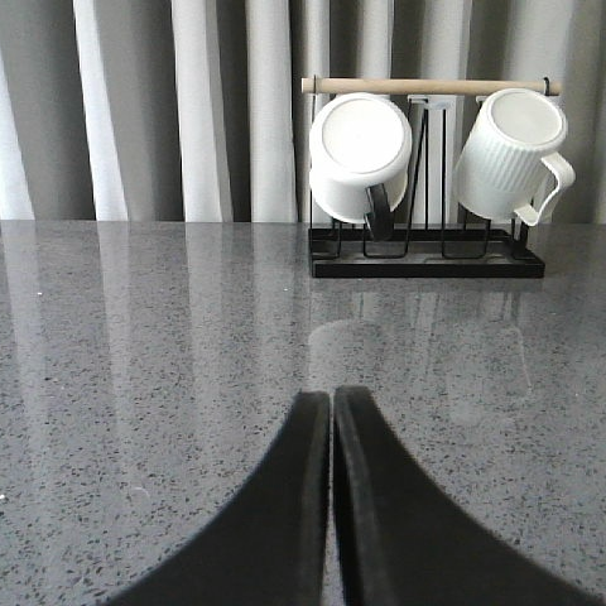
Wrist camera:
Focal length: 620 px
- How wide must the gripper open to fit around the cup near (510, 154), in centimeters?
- 9.9 centimeters
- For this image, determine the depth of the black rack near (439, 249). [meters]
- 0.667 meters
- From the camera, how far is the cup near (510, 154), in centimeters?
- 52.6 centimeters
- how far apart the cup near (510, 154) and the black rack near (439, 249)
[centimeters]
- 16.4 centimeters
